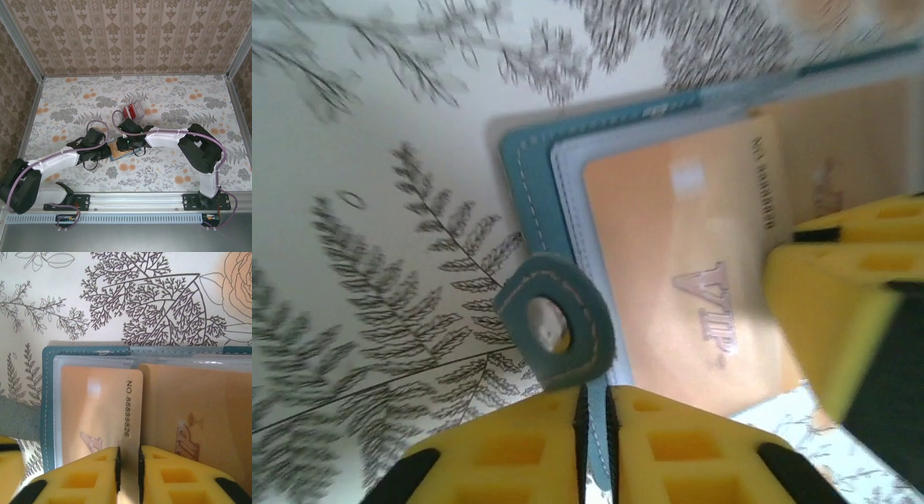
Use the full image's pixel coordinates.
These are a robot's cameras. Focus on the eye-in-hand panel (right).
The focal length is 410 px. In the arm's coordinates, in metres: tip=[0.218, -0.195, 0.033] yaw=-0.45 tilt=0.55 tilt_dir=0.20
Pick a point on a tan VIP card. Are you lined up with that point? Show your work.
Tan VIP card: at (693, 285)
Where the gripper would land: (565, 369)
Offset right in the image: about 0.032 m
Offset up in the image: about 0.023 m
Image right, in the arm's axes = (cos(yaw), sin(yaw)) = (cos(-0.45), sin(-0.45)) = (0.900, -0.435)
Image up, in the arm's axes = (-sin(yaw), cos(yaw)) = (0.435, 0.900)
Move = offset right * image right + offset up * image up = 0.032 * (0.900, -0.435) + 0.023 * (0.435, 0.900) = (0.039, 0.007) m
Target = tip + move = (0.218, -0.195) + (0.039, 0.007) = (0.257, -0.188) m
Distance to move = sqrt(0.039^2 + 0.007^2) = 0.040 m
Lined up (within 0.02 m)? 0.040 >= 0.02, so no
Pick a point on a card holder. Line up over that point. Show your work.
Card holder: at (527, 200)
Where the gripper would land: (565, 369)
Offset right in the image: about -0.010 m
Offset up in the image: about 0.046 m
Image right, in the arm's axes = (cos(yaw), sin(yaw)) = (cos(-0.45), sin(-0.45)) = (0.900, -0.435)
Image up, in the arm's axes = (-sin(yaw), cos(yaw)) = (0.435, 0.900)
Move = offset right * image right + offset up * image up = -0.010 * (0.900, -0.435) + 0.046 * (0.435, 0.900) = (0.011, 0.046) m
Target = tip + move = (0.218, -0.195) + (0.011, 0.046) = (0.229, -0.149) m
Distance to move = sqrt(0.011^2 + 0.046^2) = 0.047 m
Lined up to begin with (within 0.02 m)? 0.047 >= 0.02, so no
